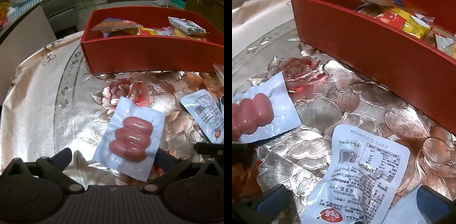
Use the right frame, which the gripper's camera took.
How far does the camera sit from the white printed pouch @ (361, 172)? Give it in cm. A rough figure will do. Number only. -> 14
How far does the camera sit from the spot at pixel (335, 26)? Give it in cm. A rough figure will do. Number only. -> 18
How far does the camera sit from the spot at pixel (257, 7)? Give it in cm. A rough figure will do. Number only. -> 30
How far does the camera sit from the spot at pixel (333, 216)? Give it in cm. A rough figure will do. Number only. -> 13
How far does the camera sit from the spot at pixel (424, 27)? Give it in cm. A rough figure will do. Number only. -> 21
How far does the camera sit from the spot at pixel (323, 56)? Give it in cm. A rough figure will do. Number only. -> 22
